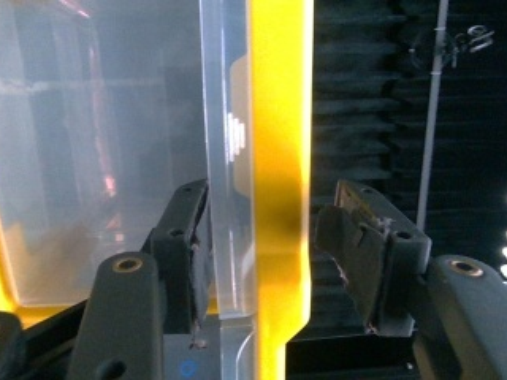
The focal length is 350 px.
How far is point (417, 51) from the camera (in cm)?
200.4
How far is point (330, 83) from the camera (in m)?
2.040
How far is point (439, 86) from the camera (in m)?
2.049
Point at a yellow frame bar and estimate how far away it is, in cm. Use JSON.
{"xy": [282, 18], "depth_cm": 9.1}
